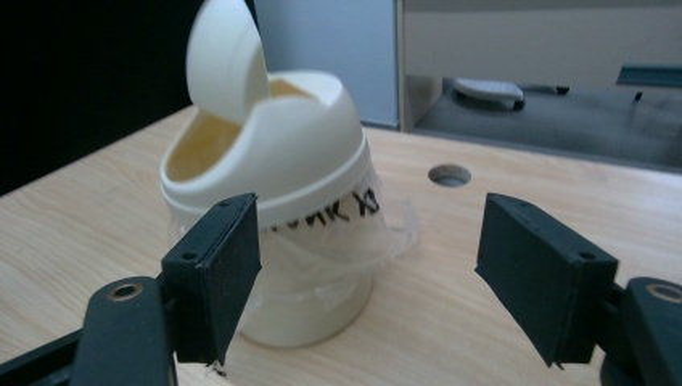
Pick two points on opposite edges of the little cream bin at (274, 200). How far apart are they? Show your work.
True span ≈ 20.3 cm
Edge pixels: (186, 70), (364, 304)
Span in pixels = √((364 - 186)² + (304 - 70)²) = 294 px
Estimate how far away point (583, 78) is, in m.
1.177
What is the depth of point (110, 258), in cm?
37.3
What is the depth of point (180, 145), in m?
0.239
